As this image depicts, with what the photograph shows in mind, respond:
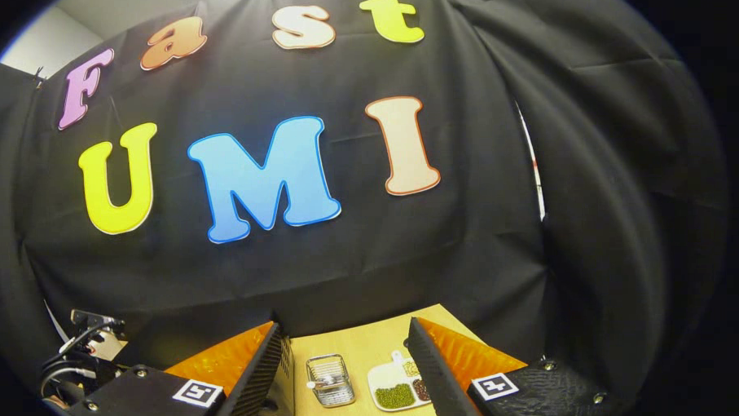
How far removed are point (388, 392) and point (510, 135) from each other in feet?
2.565

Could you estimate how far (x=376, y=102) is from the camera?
0.597 m

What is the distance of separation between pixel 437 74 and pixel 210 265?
0.825 m

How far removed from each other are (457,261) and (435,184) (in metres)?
0.246

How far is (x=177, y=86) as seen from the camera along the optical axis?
0.456 m

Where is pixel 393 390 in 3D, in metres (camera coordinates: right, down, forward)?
(0.058, 0.371, 0.361)

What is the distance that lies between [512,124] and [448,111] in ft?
0.708

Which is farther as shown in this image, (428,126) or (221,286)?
(428,126)

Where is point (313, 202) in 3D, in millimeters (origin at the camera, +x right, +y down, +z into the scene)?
(-125, -14, 569)

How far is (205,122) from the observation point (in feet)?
1.607

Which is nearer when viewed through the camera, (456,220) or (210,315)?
(210,315)

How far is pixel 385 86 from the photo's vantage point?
0.604m

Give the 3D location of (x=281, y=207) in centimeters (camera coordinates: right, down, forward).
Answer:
(-19.5, -0.2, 55.3)

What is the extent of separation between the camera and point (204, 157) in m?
0.494

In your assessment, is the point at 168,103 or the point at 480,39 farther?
the point at 480,39

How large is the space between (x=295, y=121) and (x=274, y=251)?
1.128 feet

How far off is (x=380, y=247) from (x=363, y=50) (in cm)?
59.4

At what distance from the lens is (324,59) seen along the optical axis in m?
0.560

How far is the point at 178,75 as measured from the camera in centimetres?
45.4

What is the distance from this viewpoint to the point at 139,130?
0.433 metres

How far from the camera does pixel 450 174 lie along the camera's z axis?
656 mm
